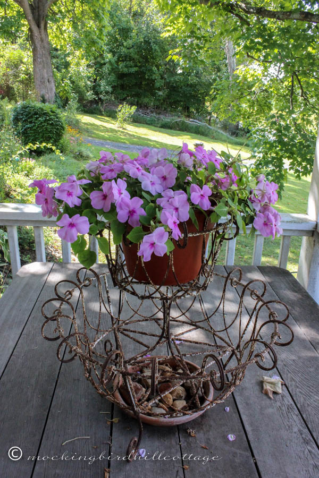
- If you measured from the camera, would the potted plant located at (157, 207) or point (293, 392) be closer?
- The potted plant located at (157, 207)
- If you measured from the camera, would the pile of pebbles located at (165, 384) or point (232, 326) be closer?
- The pile of pebbles located at (165, 384)
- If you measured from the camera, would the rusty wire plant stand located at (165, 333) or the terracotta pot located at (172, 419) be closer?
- The terracotta pot
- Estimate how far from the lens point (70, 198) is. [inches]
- 33.0in
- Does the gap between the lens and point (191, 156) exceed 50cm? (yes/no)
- Yes
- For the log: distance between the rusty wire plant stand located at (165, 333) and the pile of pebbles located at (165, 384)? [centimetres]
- 10.6cm
